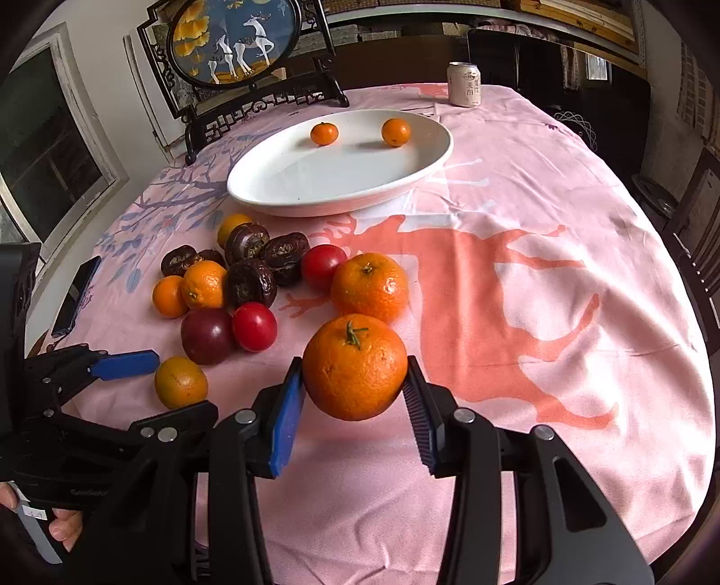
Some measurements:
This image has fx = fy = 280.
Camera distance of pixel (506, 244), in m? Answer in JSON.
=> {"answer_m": 0.179}
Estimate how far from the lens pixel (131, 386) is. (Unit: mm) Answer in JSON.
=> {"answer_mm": 163}
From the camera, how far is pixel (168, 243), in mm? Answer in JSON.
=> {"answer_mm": 287}
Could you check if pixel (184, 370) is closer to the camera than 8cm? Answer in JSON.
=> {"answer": false}
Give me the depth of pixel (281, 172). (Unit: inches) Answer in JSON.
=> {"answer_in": 12.3}
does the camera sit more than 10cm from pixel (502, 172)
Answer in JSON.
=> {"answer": true}
